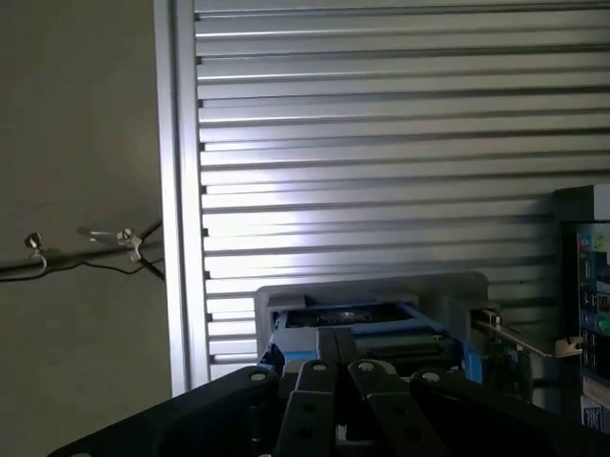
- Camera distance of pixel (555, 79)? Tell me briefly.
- Pixel (555, 79) sits about 35.0 cm away.
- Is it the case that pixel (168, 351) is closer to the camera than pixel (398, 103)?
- no
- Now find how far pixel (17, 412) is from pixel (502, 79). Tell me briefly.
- About 158.4 cm, straight-line.
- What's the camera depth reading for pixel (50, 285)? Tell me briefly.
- Approximately 119.3 cm.
